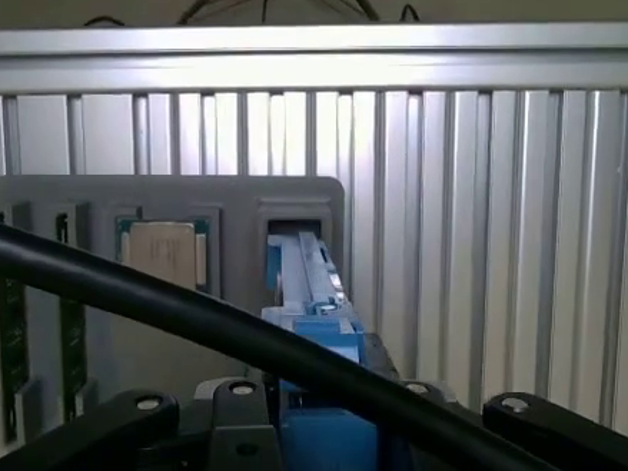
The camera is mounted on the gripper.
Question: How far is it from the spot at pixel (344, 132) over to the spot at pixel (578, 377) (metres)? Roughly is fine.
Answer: 0.21

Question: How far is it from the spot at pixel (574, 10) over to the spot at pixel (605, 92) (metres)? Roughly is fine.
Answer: 1.03

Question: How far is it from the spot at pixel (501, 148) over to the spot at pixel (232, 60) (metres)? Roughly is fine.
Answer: 0.16

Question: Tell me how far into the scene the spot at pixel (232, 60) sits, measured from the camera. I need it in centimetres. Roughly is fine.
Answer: 32

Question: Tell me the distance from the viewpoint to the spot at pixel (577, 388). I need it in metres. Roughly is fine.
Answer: 0.36

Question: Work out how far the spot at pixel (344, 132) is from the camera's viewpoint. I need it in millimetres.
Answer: 327

